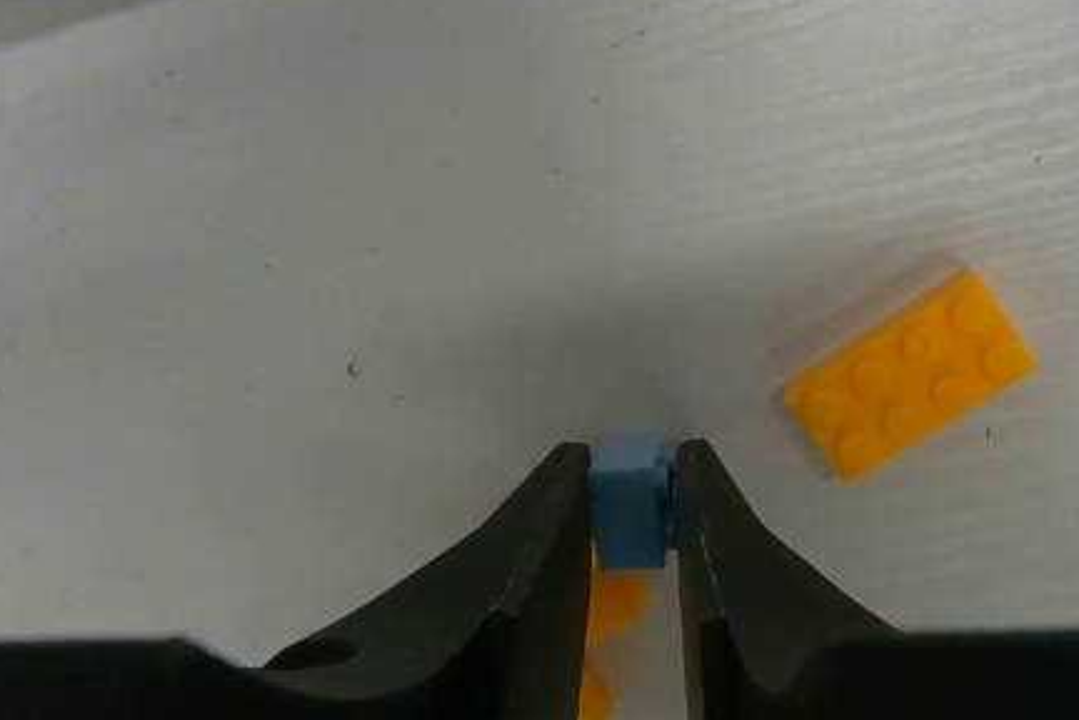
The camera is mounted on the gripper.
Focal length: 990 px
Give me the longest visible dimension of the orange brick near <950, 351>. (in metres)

It's about 0.032 metres long.

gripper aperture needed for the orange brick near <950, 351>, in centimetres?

Approximately 1.7 centimetres.

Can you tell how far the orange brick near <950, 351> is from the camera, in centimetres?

13.8 centimetres.

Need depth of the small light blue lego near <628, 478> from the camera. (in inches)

Somewhere near 5.4 inches.

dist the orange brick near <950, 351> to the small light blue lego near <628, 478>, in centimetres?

The distance is about 4.8 centimetres.

